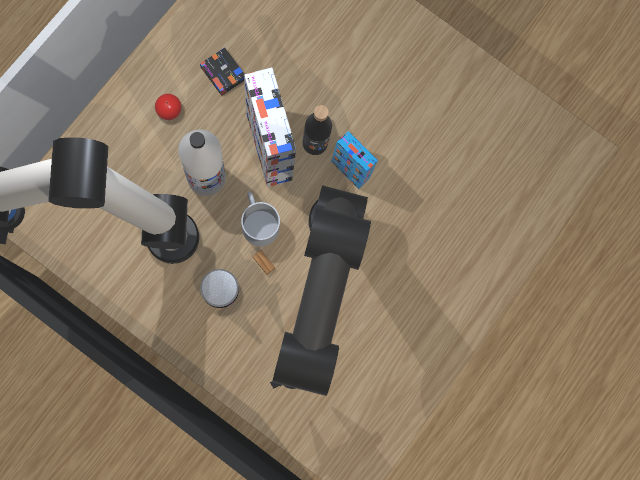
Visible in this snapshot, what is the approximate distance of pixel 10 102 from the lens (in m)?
1.999

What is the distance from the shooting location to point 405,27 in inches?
87.53

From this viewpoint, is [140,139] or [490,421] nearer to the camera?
[140,139]

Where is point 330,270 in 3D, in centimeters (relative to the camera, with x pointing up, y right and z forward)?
(-5.5, 1.9, 166.8)

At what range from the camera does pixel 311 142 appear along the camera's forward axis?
81.10 inches

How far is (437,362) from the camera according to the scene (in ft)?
6.840

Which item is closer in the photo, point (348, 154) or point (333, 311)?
point (333, 311)

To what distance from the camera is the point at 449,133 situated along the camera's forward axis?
2.183m

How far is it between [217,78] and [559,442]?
1.467 meters

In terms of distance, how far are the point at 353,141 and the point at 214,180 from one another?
314 millimetres

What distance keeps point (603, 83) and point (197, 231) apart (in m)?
1.523

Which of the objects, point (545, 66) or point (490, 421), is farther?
point (545, 66)

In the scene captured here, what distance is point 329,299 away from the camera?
1.668 metres

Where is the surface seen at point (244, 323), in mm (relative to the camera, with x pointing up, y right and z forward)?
(-188, -170, 2074)

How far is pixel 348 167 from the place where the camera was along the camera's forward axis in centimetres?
207.0

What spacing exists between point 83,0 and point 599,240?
168.6 cm

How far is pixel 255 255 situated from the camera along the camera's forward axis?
2.088 meters
